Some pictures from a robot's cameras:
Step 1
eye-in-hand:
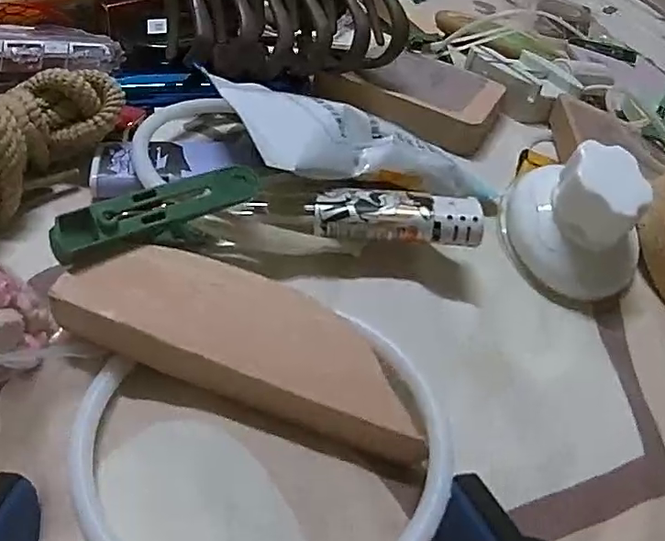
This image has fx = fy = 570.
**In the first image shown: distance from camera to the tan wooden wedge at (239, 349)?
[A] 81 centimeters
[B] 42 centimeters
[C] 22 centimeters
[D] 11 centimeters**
D

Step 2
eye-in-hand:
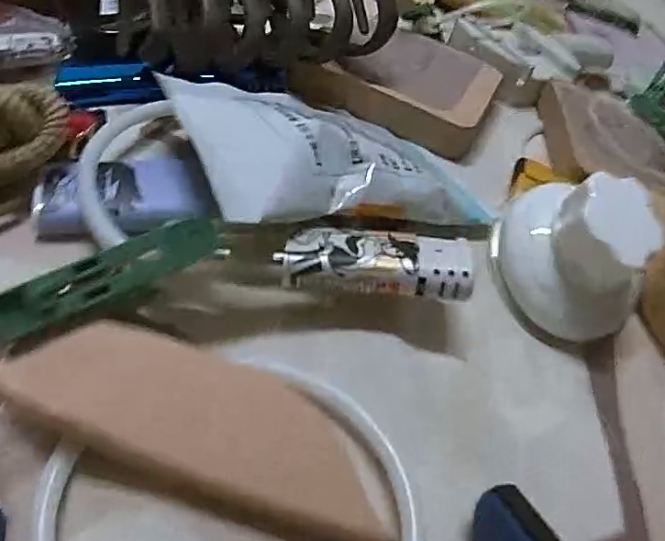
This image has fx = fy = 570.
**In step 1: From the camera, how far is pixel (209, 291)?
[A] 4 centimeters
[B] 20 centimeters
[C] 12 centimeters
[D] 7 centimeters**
C

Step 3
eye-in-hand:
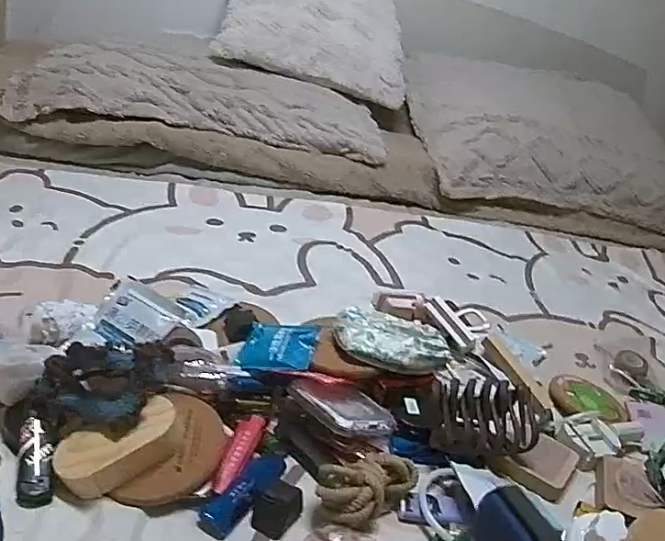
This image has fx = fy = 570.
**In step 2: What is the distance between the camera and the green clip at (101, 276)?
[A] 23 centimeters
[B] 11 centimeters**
B

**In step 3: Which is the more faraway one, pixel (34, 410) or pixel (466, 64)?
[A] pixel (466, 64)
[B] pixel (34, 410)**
A

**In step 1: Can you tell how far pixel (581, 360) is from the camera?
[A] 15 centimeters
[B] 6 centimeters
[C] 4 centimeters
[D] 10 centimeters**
A

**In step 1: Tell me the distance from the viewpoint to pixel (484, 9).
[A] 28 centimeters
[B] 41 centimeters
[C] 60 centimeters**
B

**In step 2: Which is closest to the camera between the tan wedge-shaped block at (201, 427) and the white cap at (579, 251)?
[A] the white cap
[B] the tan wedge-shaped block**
B

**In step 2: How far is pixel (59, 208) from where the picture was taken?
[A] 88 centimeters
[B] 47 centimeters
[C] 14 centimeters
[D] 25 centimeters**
C

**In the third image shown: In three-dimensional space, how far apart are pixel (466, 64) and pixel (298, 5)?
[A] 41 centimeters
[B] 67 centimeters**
A

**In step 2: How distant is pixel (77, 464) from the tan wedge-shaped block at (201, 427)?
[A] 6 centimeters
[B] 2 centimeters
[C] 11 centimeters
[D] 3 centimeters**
D

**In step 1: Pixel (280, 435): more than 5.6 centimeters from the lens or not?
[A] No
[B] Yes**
B

